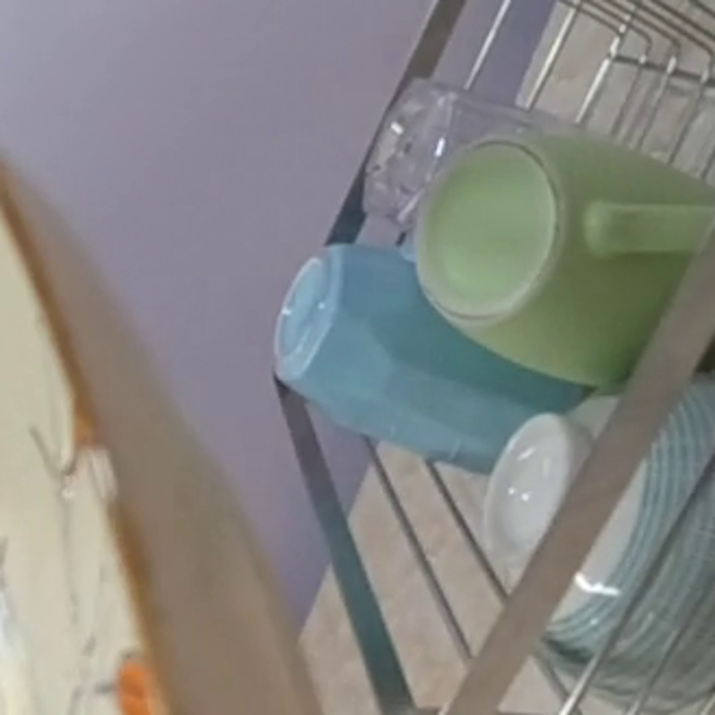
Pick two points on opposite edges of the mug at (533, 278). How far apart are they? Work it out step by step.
Real span: about 7.2 cm
Edge pixels: (497, 352), (602, 142)
Span in pixels = sqrt((602 - 497)^2 + (352 - 142)^2) = 235 px
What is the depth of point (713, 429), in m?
0.306
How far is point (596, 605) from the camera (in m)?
0.298
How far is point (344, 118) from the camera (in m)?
0.718
